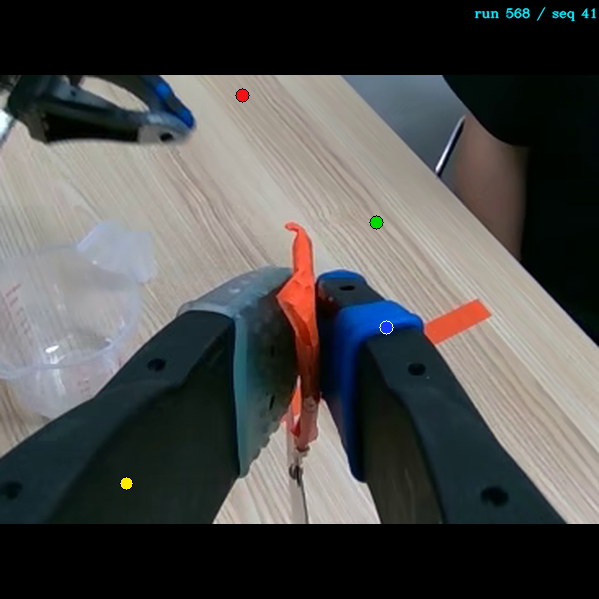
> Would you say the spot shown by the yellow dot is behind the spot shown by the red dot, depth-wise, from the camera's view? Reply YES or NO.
NO.
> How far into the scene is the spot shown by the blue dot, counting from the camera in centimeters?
10.1
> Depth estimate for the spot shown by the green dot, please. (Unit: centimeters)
58.2
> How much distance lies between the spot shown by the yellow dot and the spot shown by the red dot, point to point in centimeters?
64.1
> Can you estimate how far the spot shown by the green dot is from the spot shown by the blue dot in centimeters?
49.0
